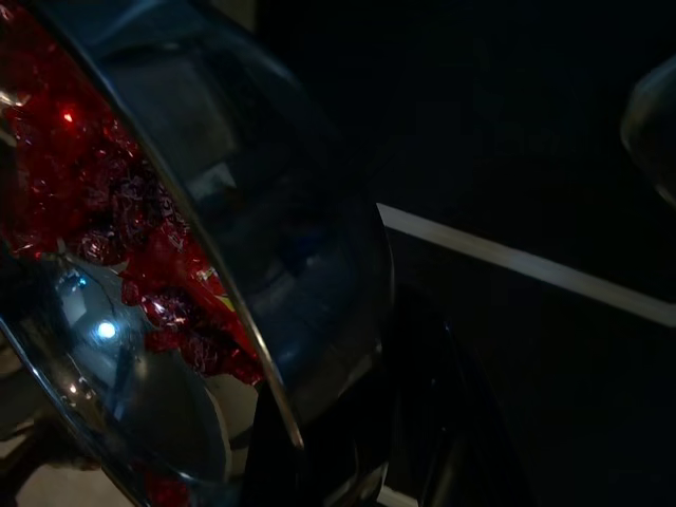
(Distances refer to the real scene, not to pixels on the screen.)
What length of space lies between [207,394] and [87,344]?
6.7 centimetres

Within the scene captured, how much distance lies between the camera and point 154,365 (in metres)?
0.196

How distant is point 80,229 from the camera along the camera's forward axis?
16.5cm

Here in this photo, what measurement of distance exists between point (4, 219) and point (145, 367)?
84 mm

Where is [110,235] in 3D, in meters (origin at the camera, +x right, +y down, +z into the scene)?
(-0.086, -0.007, 0.160)

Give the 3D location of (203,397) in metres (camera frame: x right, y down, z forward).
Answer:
(-0.060, 0.063, 0.188)

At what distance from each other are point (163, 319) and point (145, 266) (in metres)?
0.021

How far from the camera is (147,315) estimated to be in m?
0.168

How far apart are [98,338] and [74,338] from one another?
0.013 meters

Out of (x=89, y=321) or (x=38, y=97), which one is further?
(x=89, y=321)

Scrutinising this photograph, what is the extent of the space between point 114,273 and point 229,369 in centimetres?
6.9

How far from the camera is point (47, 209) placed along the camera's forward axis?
0.531 ft

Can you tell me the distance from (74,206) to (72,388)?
9.5cm

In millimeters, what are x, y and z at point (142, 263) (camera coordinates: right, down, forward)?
(-74, 4, 159)

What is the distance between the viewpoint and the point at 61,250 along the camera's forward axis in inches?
6.97

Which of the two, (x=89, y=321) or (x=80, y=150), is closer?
(x=80, y=150)

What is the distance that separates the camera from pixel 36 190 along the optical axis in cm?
15.7

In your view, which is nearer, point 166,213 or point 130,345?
point 166,213

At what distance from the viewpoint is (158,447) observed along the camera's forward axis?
0.639 ft

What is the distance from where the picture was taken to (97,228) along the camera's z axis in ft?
0.530

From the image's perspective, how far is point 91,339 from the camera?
20.2 cm
